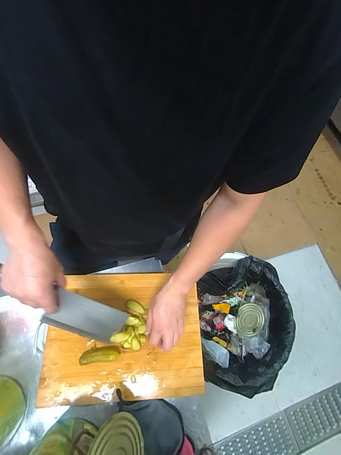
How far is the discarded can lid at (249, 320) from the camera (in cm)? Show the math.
Edge pixels: (249, 302), (249, 337)
Real size ≈ 14.7 cm
Size in the image = 337 − 302 = 35 px
Focal length ≈ 210 px
Distance = focal length × real size ÷ size in the image = 210 × 14.7 ÷ 35 = 88.2 cm
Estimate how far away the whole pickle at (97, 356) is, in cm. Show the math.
Edge pixels: (79, 357), (120, 352)
Real size ≈ 10.2 cm
Size in the image = √((120 − 79)² + (357 − 352)²) = 41 px
Distance = focal length × real size ÷ size in the image = 210 × 10.2 ÷ 41 = 52.2 cm
